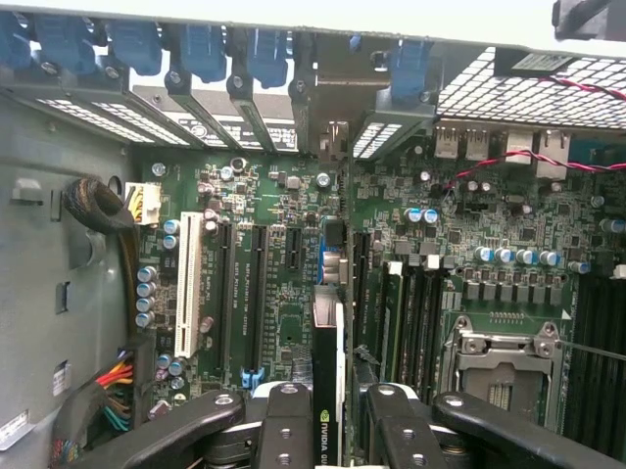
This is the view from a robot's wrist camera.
Quick one: depth of pixel x=98, y=363? [centimetres] Round it. approximately 21 cm
how far is it the green motherboard at x=285, y=246 to the processor socket at x=505, y=357
[centimetres] Round it. approximately 15 cm
Now find how far pixel x=135, y=139 is from pixel x=376, y=283. [centimetres] Round it. approximately 16 cm
Report the depth value at the green motherboard at x=285, y=246. [centimetres] Round it. approximately 24 cm
distance from pixel x=527, y=297 to pixel x=98, y=363? [centimetres] Round it. approximately 25 cm
Range to the processor socket at x=505, y=357? [centimetres] Round it. approximately 24 cm
I'd like the distance from the camera to pixel x=376, y=283. [centimetres] Round it. approximately 24 cm
Of pixel x=135, y=139 and pixel x=334, y=84, which sits deeper in the scene? pixel x=135, y=139
